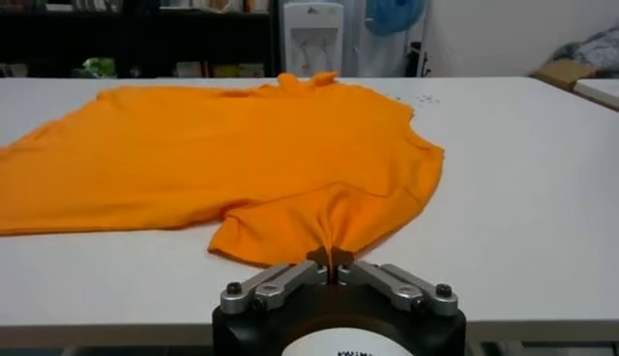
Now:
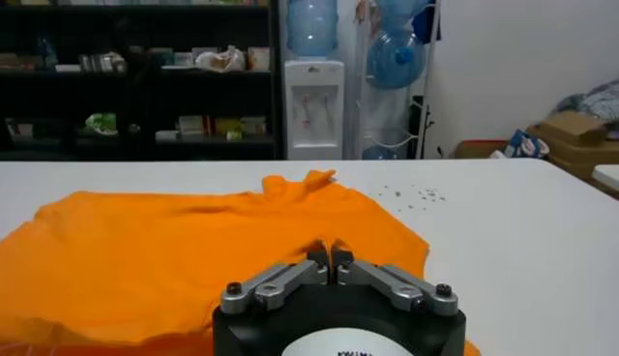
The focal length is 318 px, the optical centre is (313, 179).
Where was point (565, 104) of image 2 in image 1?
[560, 53]
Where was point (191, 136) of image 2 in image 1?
hidden
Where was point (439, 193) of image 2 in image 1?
[436, 97]
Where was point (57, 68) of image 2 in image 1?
[48, 7]
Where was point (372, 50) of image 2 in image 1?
out of view
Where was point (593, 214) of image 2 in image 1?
[567, 110]
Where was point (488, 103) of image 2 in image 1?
[485, 52]
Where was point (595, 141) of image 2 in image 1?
hidden
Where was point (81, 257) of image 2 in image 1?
[125, 134]
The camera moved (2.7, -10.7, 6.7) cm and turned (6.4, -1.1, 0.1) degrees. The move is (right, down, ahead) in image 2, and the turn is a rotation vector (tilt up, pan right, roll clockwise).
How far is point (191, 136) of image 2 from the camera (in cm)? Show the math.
In image 1: hidden, so can't triangulate
Depth by eye: about 187.6 cm
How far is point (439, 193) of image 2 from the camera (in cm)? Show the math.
In image 1: (436, 97)
Lens distortion: small
Corrected for the turn = (436, 97) rotated by (-6.4, 1.1, -0.1) degrees = (440, 133)
Parallax in y = 133 - 193 = -60 px
Pixels from centre = 133 - 179 = -46 px
Depth = (focal length * move down - pixels from centre * move ahead) / parallax = (318 * (-10.7) - (-46) * 6.7) / (-60) = (-3402.6 - (-308.2)) / (-60) = -3094.4 / (-60) = 51.6 cm
